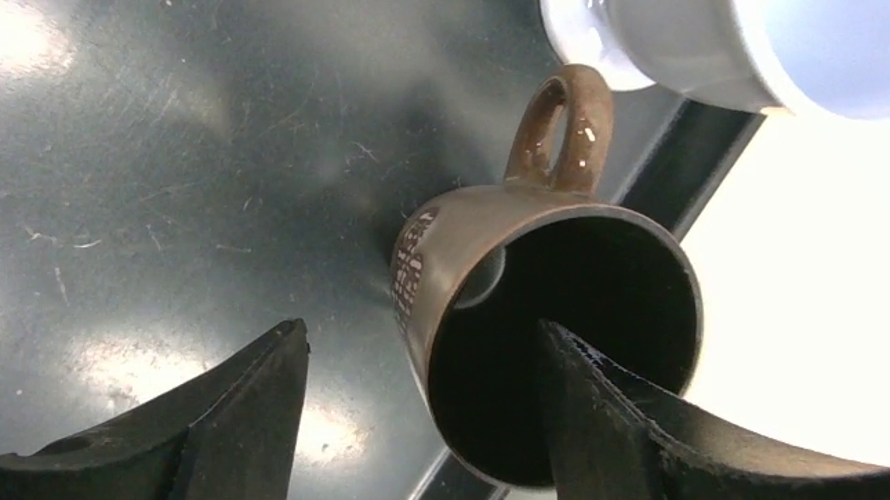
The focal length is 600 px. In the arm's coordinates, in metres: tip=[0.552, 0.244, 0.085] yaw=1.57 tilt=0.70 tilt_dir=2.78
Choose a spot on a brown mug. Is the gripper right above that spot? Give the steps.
Brown mug: pixel (578, 282)
Spot straight below the gripper: (368, 307)
Error right in the image: about 0.053 m
Error up in the image: about 0.015 m
Image right, in the arm's axes = (cos(yaw), sin(yaw)) = (cos(1.57), sin(1.57)) = (0.001, 1.000)
Image up, in the arm's axes = (-sin(yaw), cos(yaw)) = (-1.000, 0.001)
Move = error right * image right + error up * image up = 0.053 * (0.001, 1.000) + 0.015 * (-1.000, 0.001) = (-0.015, 0.053) m
Target = tip + move = (0.552, 0.244) + (-0.015, 0.053) = (0.537, 0.297) m
Distance to move = sqrt((-0.015)^2 + 0.053^2) = 0.055 m
Lined up (within 0.02 m)? 0.055 >= 0.02, so no
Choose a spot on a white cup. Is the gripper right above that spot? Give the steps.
White cup: pixel (821, 17)
Spot straight below the gripper: (368, 307)
Error right in the image: about 0.106 m
Error up in the image: about 0.087 m
Image right, in the arm's axes = (cos(yaw), sin(yaw)) = (cos(1.57), sin(1.57)) = (0.001, 1.000)
Image up, in the arm's axes = (-sin(yaw), cos(yaw)) = (-1.000, 0.001)
Move = error right * image right + error up * image up = 0.106 * (0.001, 1.000) + 0.087 * (-1.000, 0.001) = (-0.087, 0.106) m
Target = tip + move = (0.552, 0.244) + (-0.087, 0.106) = (0.465, 0.350) m
Distance to move = sqrt((-0.087)^2 + 0.106^2) = 0.137 m
Lined up (within 0.02 m)? 0.137 >= 0.02, so no
